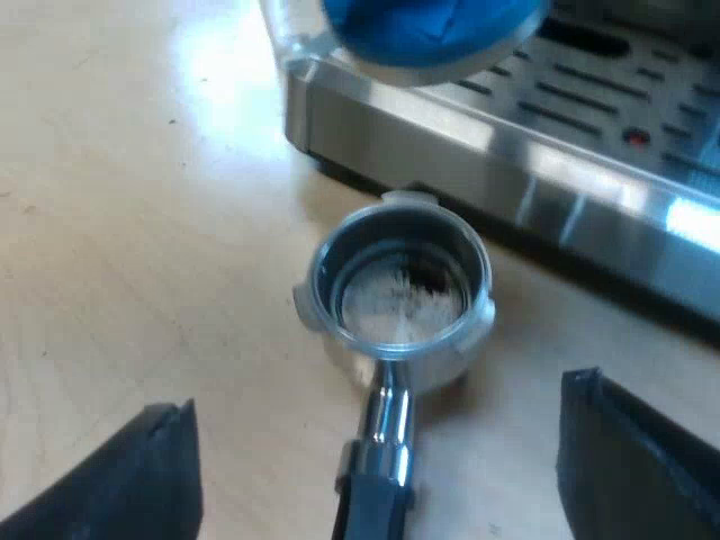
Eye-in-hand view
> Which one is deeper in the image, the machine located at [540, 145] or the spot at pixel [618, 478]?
the machine located at [540, 145]
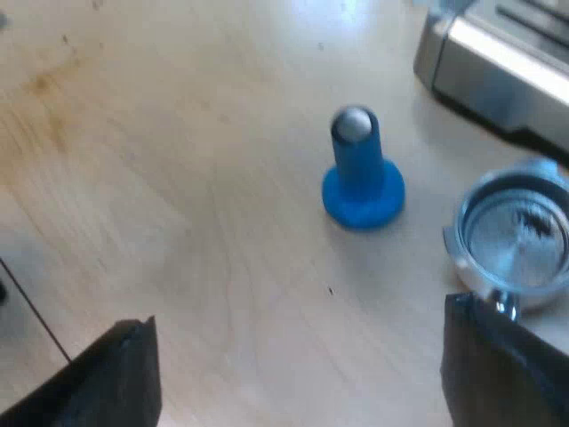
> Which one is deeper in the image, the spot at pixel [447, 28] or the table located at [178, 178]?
the table located at [178, 178]
